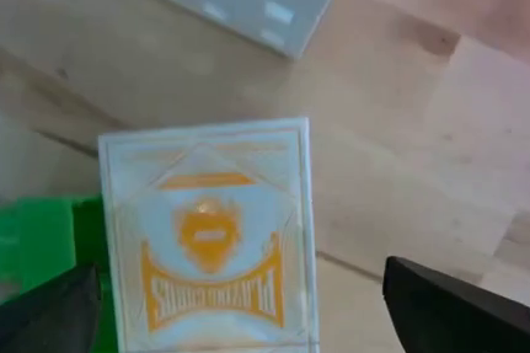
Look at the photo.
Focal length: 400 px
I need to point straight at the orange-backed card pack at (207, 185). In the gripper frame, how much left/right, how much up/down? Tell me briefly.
You'd move 0.013 m to the left and 0.020 m up.
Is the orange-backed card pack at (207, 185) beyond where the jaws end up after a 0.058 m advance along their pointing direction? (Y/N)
N
